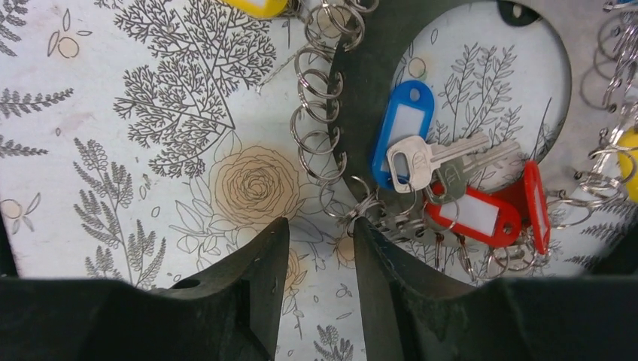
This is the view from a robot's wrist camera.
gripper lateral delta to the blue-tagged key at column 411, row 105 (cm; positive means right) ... 3.9
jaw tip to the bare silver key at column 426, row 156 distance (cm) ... 5.7
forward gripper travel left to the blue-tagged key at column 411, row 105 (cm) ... 3.4
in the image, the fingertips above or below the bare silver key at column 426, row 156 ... below
